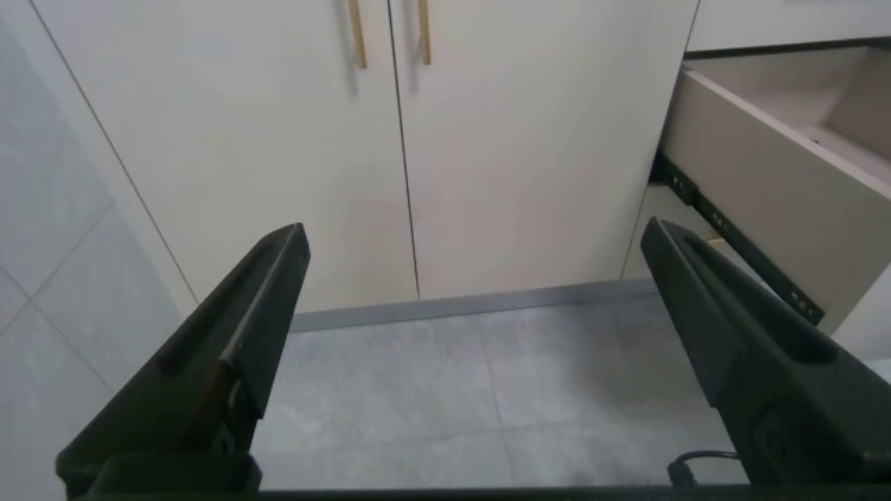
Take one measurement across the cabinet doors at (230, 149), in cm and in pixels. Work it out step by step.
Actual size ≈ 38.1 cm
Edges: (119, 161), (399, 133)
Size in the image = √((399 − 119)² + (161 − 133)²) = 281 px
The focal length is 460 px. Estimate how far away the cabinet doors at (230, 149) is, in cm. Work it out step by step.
Distance = focal length × actual size / size in the image = 460 × 38.1 / 281 = 62.4 cm
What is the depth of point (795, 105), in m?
0.733
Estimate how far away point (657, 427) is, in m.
0.801
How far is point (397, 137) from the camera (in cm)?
63.4
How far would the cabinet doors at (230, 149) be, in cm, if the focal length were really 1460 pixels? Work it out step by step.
Distance = focal length × actual size / size in the image = 1460 × 38.1 / 281 = 198.0 cm
